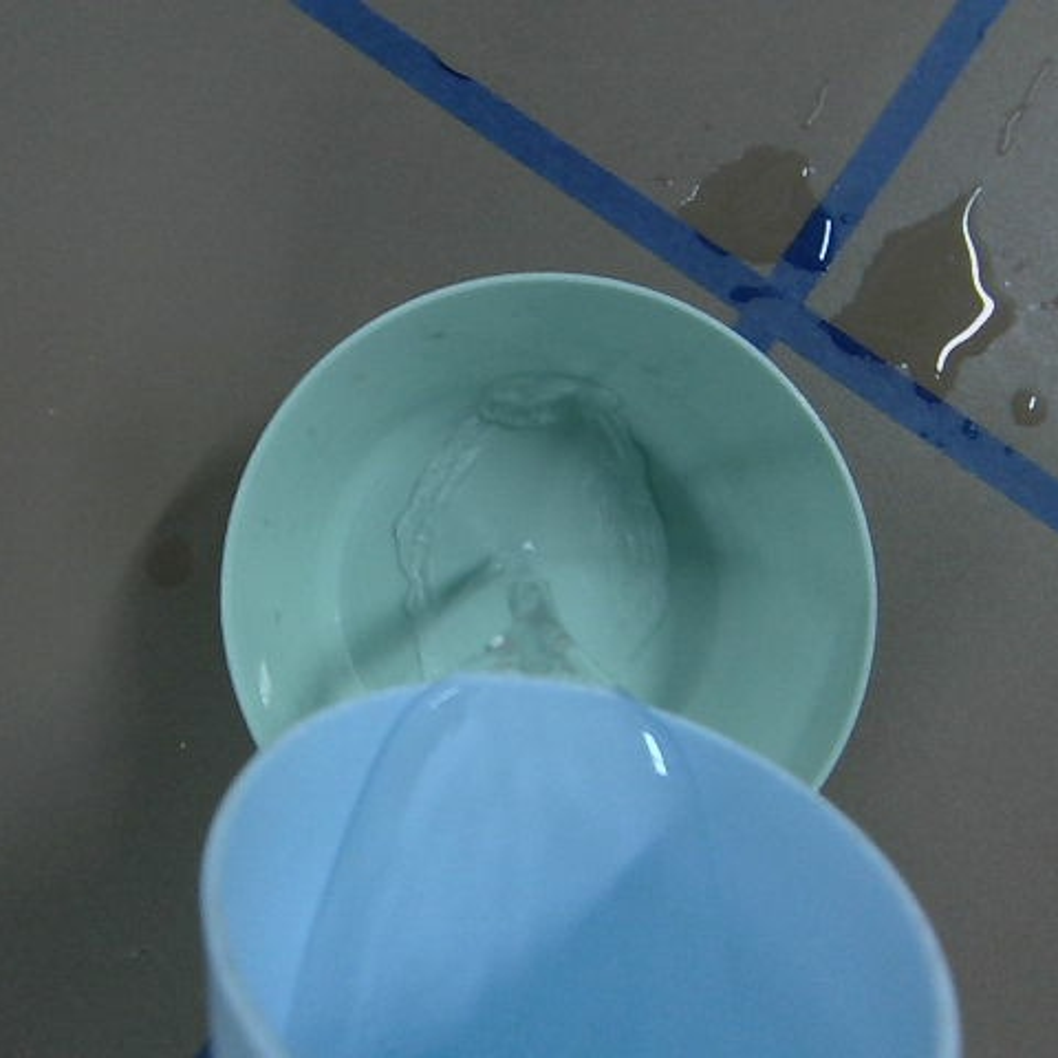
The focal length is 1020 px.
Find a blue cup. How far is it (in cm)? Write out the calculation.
Position in the image: (578, 836)
Edge pixels: (203, 866), (889, 866)
Apparent span = 889 − 203 = 686 px
Physical span ≈ 9.5 cm
Depth = focal length × physical span / apparent span = 1020 × 9.5 / 686 = 14.1 cm
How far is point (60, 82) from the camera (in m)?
0.247
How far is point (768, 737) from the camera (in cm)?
19.8
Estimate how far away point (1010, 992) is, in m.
0.223
